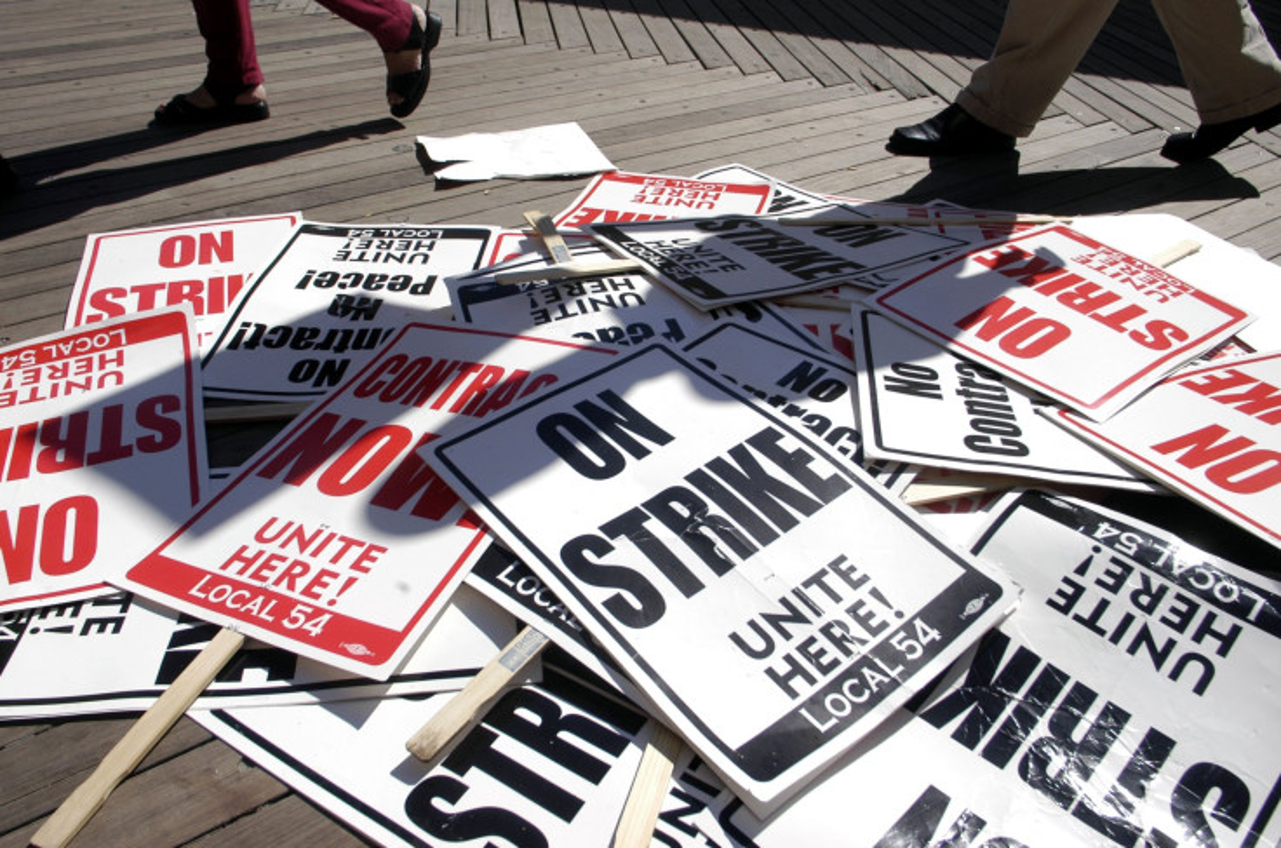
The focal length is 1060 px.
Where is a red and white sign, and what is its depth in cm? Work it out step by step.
Location: (355, 505)
Opposite edges: (220, 624), (529, 338)
Apparent size = sqrt((529 - 220)^2 + (624 - 338)^2) = 421 px
True size ≈ 54.3 cm
Depth = focal length * true size / apparent size = 1060 * 54.3 / 421 = 136.7 cm
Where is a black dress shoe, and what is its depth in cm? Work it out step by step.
Location: (949, 136)
Opposite edges: (890, 138), (1013, 136)
Apparent size = sqrt((1013 - 890)^2 + (138 - 136)^2) = 123 px
True size ≈ 27.5 cm
Depth = focal length * true size / apparent size = 1060 * 27.5 / 123 = 237.0 cm
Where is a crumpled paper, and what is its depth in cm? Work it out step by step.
Location: (516, 154)
Opposite edges: (425, 155), (603, 154)
Apparent size = sqrt((603 - 425)^2 + (155 - 154)^2) = 178 px
True size ≈ 38.9 cm
Depth = focal length * true size / apparent size = 1060 * 38.9 / 178 = 231.7 cm
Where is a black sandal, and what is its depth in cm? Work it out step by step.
Location: (213, 114)
Opposite edges: (155, 114), (267, 107)
Apparent size = sqrt((267 - 155)^2 + (114 - 107)^2) = 112 px
True size ≈ 26.5 cm
Depth = focal length * true size / apparent size = 1060 * 26.5 / 112 = 250.8 cm
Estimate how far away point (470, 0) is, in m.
3.337
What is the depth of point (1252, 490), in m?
1.382
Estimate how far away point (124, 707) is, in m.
1.247
